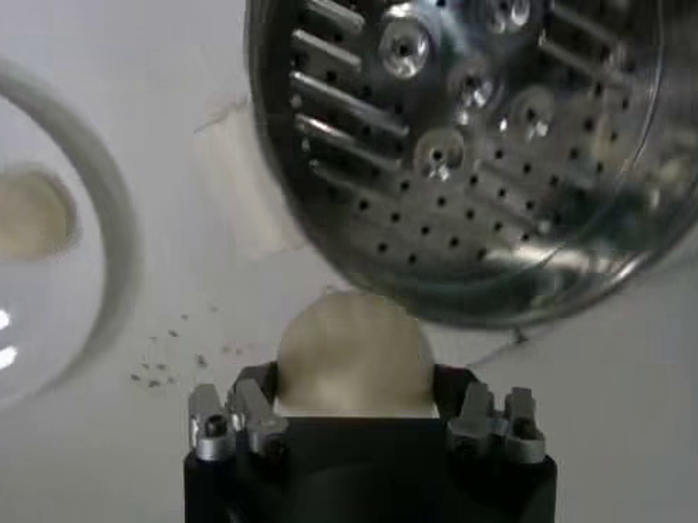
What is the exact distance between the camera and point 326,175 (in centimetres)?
31.6

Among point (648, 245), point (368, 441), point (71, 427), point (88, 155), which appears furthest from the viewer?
point (71, 427)

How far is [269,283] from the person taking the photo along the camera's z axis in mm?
486

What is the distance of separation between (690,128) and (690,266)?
336 mm

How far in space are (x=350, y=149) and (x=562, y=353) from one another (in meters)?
0.38

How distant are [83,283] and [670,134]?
0.51 metres

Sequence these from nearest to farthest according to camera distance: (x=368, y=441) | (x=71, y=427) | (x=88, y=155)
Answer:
(x=368, y=441) < (x=88, y=155) < (x=71, y=427)

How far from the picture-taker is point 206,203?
45.2 cm

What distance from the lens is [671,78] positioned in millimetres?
313

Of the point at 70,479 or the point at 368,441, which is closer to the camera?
the point at 368,441

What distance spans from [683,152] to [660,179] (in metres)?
0.02

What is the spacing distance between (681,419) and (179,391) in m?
0.60

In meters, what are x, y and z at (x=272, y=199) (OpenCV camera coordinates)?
(-0.052, -0.041, 0.312)

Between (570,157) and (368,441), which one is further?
(570,157)

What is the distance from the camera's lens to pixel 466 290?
0.33m

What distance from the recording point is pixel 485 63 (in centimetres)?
31.0

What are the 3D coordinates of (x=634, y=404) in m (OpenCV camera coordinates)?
(0.339, 0.170, 0.561)

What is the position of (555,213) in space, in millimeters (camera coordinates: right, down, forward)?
(150, -35, 345)

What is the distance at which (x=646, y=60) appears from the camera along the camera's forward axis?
0.32 m

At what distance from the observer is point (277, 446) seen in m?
0.15

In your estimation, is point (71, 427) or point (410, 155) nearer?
point (410, 155)

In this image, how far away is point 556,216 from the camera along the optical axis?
0.35 meters

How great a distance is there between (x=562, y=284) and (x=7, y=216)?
1.563 feet
